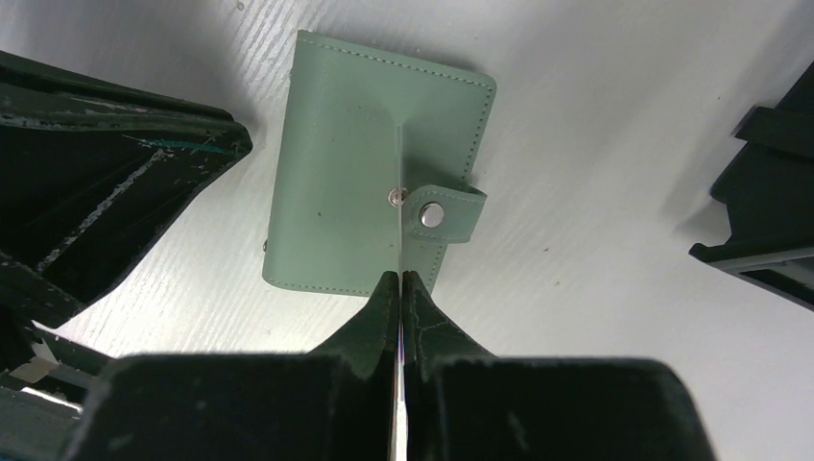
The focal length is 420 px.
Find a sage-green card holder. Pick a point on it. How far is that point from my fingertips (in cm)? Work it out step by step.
Where the fingertips would meet: pixel (400, 278), depth ≈ 15.0 cm
Sage-green card holder: pixel (388, 110), depth ≈ 15.2 cm
Forward = object depth - fingertip depth = 15.2 - 15.0 = 0.2 cm
Right of the fingertips ≈ -0.5 cm
Down from the fingertips ≈ -6.1 cm
Total distance = √(forward² + right² + down²) = √(0.2² + (-0.5)² + (-6.1)²) = 6.1 cm
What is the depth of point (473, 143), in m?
0.161
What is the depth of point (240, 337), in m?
0.212
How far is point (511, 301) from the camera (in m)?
0.209
